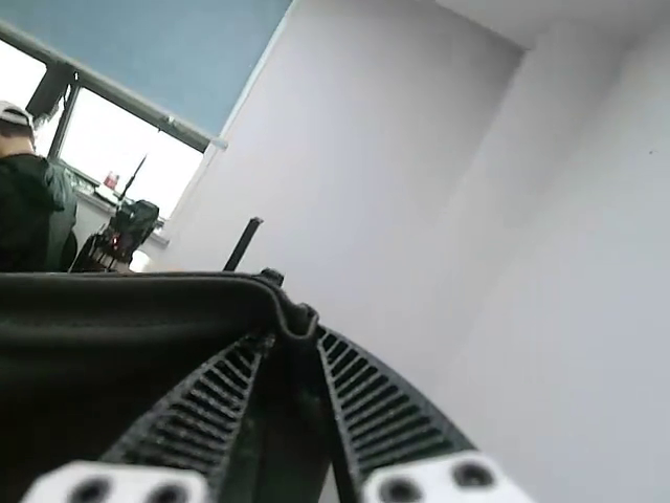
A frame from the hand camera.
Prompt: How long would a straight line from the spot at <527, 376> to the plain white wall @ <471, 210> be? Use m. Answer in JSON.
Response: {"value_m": 0.759}

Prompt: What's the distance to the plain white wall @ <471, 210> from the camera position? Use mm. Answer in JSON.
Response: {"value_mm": 1884}

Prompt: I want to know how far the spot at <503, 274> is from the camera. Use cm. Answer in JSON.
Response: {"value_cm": 169.8}

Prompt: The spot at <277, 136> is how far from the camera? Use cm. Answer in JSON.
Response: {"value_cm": 212.7}

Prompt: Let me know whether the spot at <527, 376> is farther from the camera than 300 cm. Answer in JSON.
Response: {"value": false}

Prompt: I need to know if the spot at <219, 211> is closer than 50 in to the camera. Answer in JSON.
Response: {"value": false}

